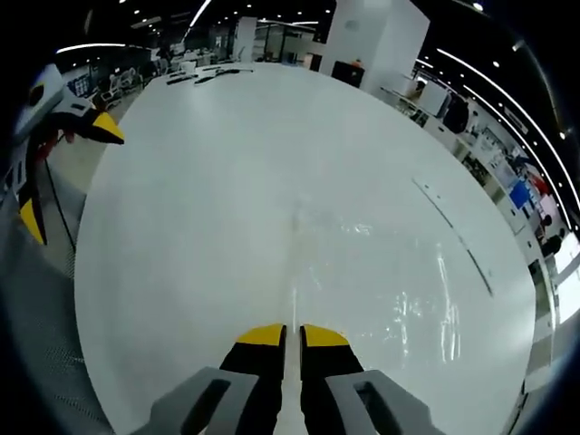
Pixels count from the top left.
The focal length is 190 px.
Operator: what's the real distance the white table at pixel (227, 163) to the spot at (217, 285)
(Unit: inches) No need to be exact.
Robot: 7 in
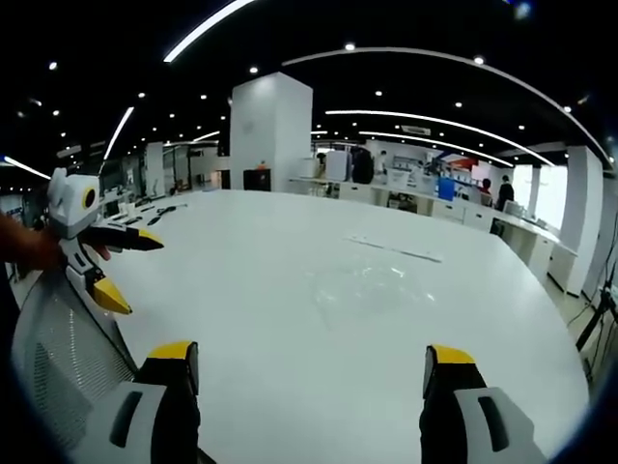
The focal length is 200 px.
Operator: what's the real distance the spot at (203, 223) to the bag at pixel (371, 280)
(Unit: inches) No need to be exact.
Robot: 26 in
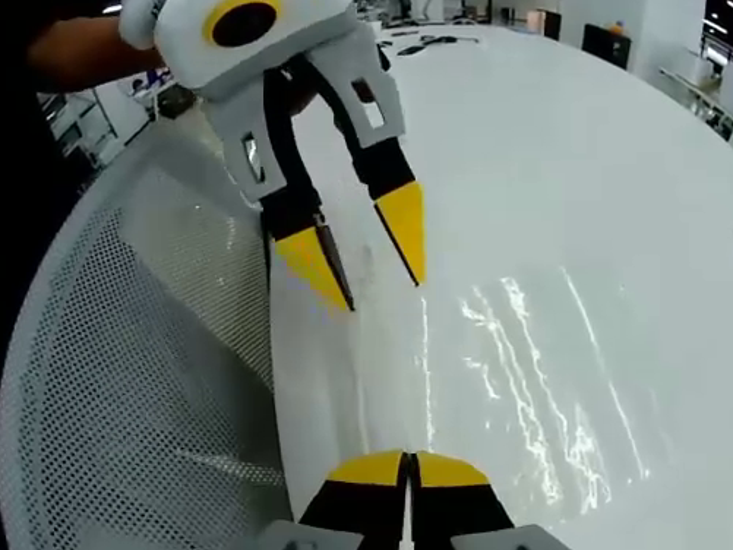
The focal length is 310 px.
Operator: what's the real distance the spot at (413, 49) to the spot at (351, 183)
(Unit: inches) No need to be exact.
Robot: 28 in
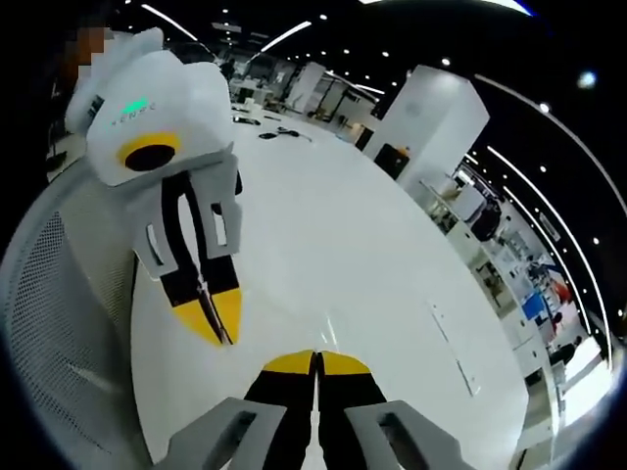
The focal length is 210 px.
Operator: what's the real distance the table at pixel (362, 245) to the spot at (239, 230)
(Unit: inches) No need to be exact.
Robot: 16 in
